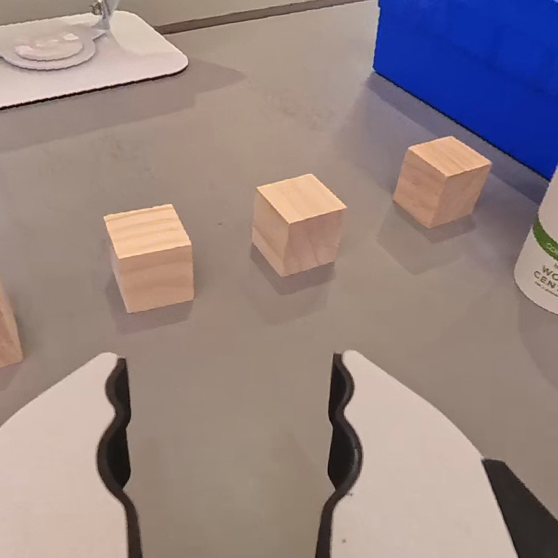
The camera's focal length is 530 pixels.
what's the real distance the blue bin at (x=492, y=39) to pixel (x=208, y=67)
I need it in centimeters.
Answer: 24.7 cm
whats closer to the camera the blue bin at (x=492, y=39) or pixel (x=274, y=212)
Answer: Pixel (x=274, y=212)
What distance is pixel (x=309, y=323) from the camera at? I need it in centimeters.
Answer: 30.1 cm
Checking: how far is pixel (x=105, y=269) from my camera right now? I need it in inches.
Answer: 12.6 in
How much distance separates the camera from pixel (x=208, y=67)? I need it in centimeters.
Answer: 55.3 cm
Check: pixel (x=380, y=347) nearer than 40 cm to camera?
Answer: Yes
